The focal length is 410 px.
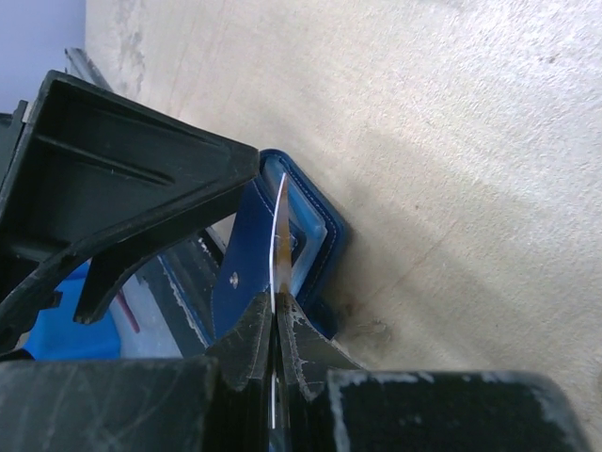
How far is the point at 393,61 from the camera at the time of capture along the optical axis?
0.537ft

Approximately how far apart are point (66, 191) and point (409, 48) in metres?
0.140

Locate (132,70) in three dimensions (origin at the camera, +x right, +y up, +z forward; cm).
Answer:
(-17.3, 15.9, 41.1)

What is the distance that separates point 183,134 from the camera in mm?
159

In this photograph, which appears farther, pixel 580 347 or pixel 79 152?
pixel 79 152

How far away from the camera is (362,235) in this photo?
184 mm

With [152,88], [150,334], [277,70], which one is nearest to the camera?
[277,70]

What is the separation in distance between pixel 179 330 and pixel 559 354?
292mm

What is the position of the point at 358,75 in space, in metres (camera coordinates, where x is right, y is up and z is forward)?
(0.025, 0.065, 0.178)

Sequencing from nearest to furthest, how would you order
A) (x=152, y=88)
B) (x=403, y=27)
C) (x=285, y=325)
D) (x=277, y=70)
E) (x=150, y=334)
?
(x=285, y=325) < (x=403, y=27) < (x=277, y=70) < (x=152, y=88) < (x=150, y=334)

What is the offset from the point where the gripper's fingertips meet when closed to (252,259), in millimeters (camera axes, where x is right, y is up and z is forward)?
(-15, 12, 53)

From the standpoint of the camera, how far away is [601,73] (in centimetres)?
11.2

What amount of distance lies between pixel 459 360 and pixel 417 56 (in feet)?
0.374

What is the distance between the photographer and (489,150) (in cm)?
13.7

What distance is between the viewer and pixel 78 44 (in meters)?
0.615

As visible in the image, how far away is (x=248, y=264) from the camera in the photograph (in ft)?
0.670

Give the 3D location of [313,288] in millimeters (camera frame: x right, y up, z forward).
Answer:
(5, -28, 186)

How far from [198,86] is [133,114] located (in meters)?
0.157

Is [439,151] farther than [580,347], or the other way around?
[439,151]

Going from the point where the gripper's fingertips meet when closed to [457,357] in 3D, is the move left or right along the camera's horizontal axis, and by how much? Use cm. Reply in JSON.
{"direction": "right", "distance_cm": 6.7}

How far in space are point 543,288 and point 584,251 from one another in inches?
0.64

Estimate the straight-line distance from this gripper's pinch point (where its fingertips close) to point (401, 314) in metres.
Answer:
0.057

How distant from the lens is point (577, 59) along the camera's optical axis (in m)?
0.116

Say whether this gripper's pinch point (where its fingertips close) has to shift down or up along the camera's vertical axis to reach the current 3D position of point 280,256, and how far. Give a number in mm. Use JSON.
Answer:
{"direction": "up", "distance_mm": 18}

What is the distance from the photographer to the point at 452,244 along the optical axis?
150 millimetres

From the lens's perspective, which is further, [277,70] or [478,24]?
[277,70]

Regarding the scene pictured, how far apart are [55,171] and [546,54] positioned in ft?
0.550
